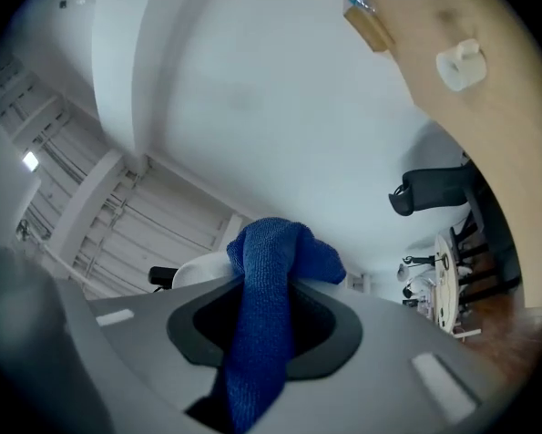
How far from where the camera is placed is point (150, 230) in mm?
1271

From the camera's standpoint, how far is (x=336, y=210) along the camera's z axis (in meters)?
1.38

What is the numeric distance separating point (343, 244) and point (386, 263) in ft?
5.41

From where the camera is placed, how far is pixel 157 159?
1114mm

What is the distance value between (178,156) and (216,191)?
0.56 meters

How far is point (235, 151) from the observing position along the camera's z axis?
102.6cm

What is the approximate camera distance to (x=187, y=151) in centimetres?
109.8

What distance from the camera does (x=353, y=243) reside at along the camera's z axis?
1.98m

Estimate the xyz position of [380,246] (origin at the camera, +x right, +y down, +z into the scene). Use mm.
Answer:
(1790, 504, 1908)

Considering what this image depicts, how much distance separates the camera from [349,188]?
1.10 m

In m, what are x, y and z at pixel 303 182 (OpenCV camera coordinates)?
(0.289, -0.299, 1.169)

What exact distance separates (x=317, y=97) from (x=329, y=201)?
921 mm

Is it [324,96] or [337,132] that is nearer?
[324,96]

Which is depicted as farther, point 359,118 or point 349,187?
point 349,187

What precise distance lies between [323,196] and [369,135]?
0.67m

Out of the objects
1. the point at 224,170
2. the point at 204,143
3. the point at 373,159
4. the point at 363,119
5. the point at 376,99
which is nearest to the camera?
the point at 376,99

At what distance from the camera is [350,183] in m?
1.05

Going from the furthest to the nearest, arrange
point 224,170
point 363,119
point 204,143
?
1. point 224,170
2. point 204,143
3. point 363,119

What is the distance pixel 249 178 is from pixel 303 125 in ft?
2.27

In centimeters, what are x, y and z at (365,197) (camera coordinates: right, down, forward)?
(88.6, -17.5, 113.5)

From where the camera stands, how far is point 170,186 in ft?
4.83

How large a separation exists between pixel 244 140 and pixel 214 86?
427mm

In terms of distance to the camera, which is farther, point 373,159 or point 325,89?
point 373,159
